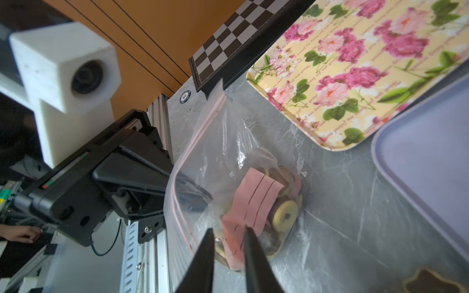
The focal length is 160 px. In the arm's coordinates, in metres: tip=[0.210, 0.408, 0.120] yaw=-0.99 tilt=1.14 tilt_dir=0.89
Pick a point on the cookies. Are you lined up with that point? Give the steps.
Cookies: at (284, 215)
Spot straight below the gripper: (270, 244)
Error right in the image ≈ 0.016 m
Error up in the image ≈ 0.018 m
Image right, in the arm's axes = (cos(yaw), sin(yaw)) = (cos(-0.99), sin(-0.99)) = (0.549, -0.836)
Image up, in the arm's axes = (-sin(yaw), cos(yaw)) = (0.836, 0.549)
Move = error right × image right + error up × image up = 0.016 × (0.549, -0.836) + 0.018 × (0.836, 0.549) = (0.024, -0.003) m
New position = tip + move = (0.210, 0.408) + (0.024, -0.003) = (0.234, 0.405) m
Length of the move = √(0.024² + (-0.003)²) = 0.024 m
Lined up (within 0.02 m)? 0.024 ≥ 0.02, so no
